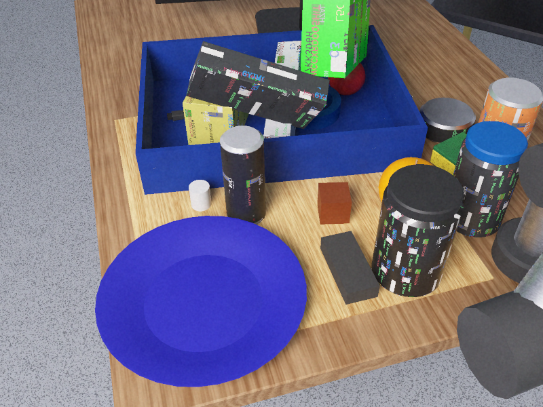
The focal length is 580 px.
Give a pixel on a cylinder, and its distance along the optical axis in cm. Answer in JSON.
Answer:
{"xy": [199, 195], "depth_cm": 77.8}

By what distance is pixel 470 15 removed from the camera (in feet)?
5.14

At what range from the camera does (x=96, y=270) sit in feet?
5.05

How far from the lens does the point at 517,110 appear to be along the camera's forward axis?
2.586 ft

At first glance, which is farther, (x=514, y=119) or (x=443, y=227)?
(x=514, y=119)

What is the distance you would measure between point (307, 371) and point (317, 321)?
0.06 metres

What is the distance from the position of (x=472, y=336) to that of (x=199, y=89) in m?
0.50

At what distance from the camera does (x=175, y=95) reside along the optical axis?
3.265 ft

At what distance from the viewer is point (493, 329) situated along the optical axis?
16.48 inches

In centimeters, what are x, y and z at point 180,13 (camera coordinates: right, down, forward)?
(-19.1, -40.2, 122.7)

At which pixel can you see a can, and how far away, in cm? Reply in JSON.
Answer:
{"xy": [244, 173], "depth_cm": 70.4}

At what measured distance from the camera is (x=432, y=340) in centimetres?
65.0

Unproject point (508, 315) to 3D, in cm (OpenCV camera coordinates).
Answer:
(17.0, 8.1, 41.9)

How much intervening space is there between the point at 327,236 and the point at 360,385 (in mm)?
682

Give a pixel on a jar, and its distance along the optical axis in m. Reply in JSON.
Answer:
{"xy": [417, 229], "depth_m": 0.605}

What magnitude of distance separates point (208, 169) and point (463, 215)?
0.34m

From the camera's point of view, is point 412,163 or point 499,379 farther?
point 412,163

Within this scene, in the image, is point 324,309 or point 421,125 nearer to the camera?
point 324,309

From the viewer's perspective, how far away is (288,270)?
69.9 centimetres

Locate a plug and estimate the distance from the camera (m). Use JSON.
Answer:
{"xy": [176, 115], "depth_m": 0.937}

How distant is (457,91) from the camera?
1005mm
